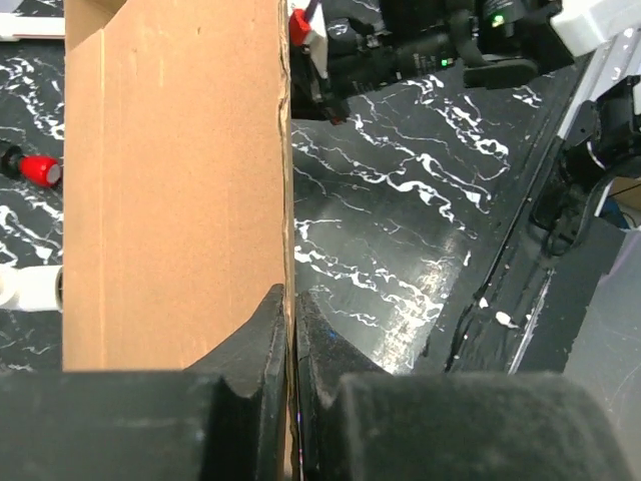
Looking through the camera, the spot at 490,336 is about 52 centimeters away.
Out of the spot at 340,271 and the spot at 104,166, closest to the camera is the spot at 104,166.
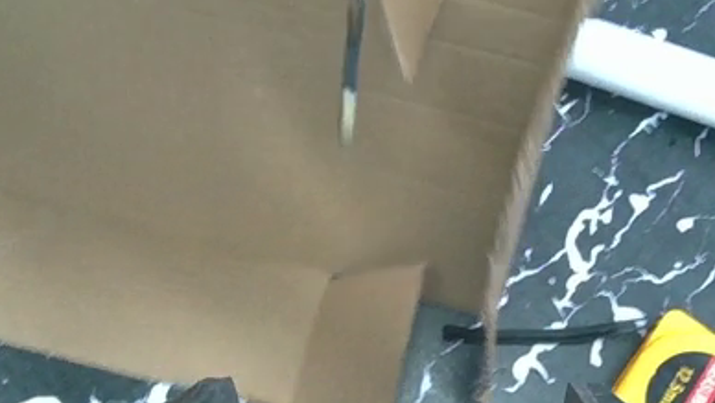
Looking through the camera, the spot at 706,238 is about 32 centimeters away.
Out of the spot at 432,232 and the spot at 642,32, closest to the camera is the spot at 432,232.
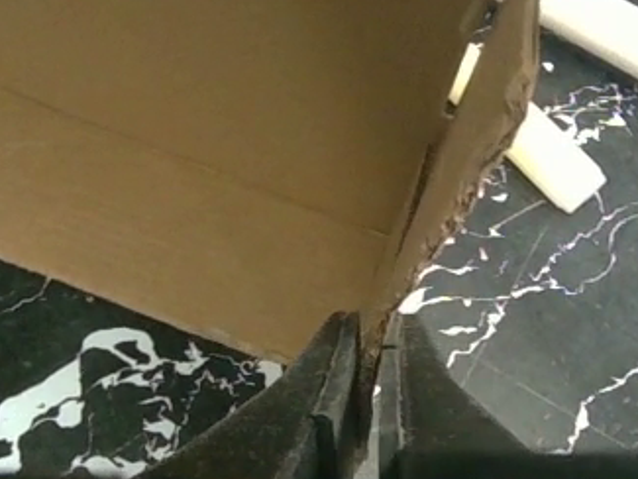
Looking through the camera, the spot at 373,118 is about 22 centimeters away.
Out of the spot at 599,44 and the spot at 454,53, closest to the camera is the spot at 454,53.
